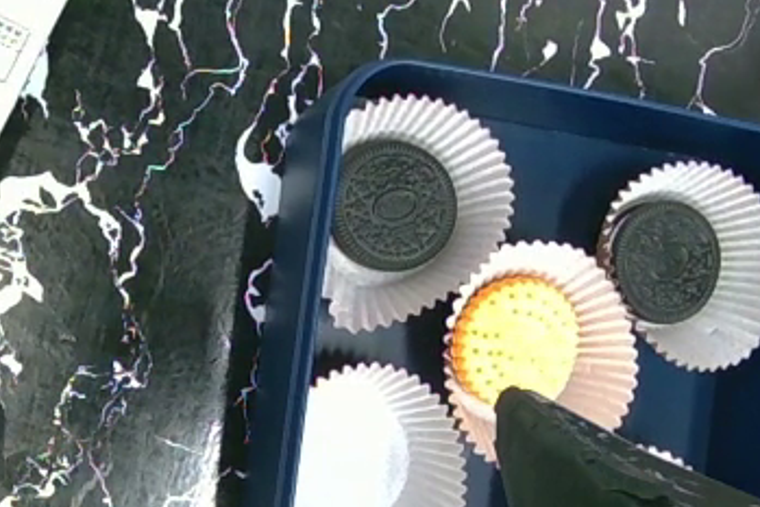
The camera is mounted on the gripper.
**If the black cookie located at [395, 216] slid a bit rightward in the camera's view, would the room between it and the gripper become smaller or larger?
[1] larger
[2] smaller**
1

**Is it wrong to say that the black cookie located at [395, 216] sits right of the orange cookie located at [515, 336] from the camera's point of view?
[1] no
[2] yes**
2

